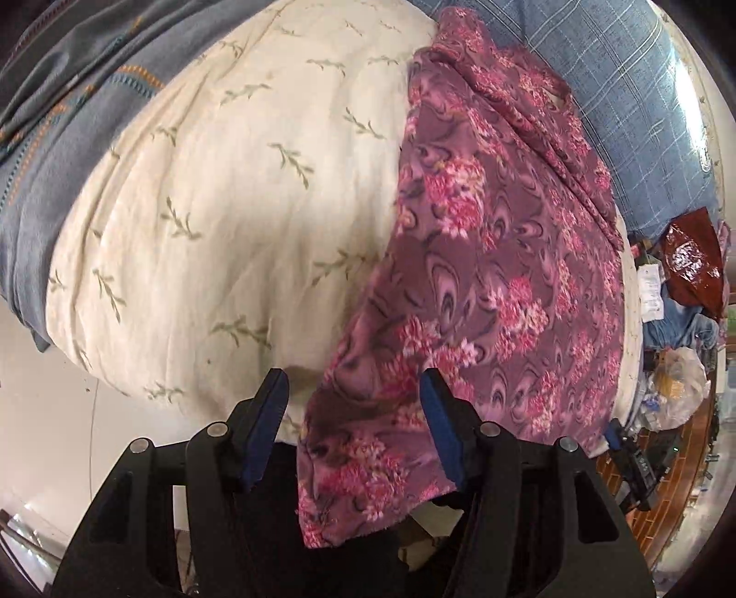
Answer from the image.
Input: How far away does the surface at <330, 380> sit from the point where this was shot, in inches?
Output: 4.2 in, roughly.
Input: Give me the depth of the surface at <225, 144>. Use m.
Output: Roughly 0.103 m from the viewpoint.
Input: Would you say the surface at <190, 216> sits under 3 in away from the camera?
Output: No
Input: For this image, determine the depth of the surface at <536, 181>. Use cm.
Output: About 18.7 cm.
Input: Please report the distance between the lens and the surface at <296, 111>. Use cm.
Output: About 11.4 cm.
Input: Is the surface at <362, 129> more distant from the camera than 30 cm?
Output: No
